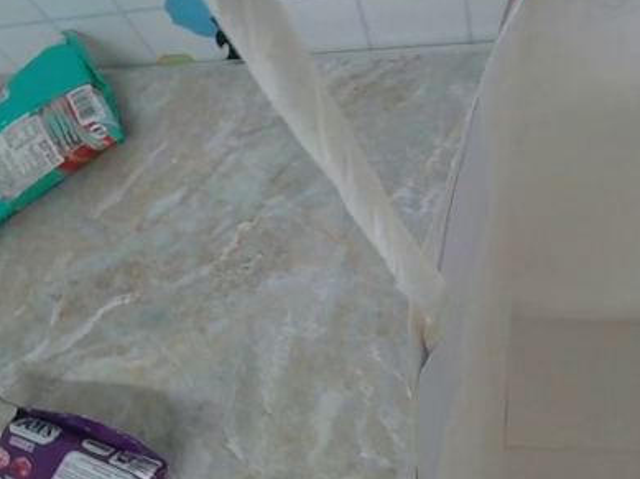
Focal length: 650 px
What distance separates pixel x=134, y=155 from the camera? 51.9 cm.
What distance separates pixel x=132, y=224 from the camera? 48.8 cm.
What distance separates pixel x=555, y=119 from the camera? 20.4 cm.
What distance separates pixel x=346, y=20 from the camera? 49.4 cm.
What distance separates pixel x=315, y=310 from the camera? 40.4 cm.
